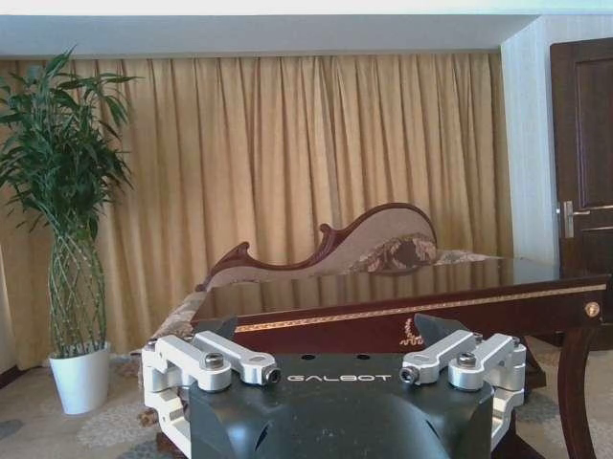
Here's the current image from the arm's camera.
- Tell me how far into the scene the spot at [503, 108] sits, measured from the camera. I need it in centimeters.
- roughly 333.8 cm
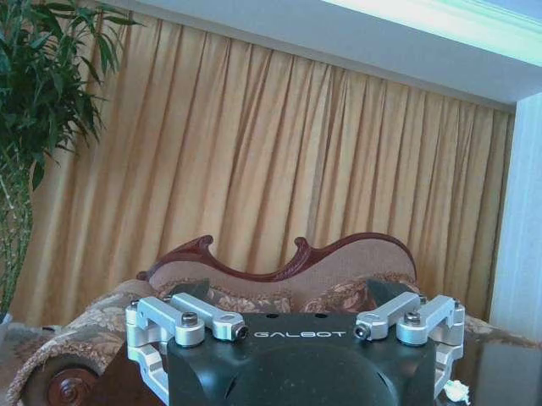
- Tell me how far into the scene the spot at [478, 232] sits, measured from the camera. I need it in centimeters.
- roughly 289.6 cm
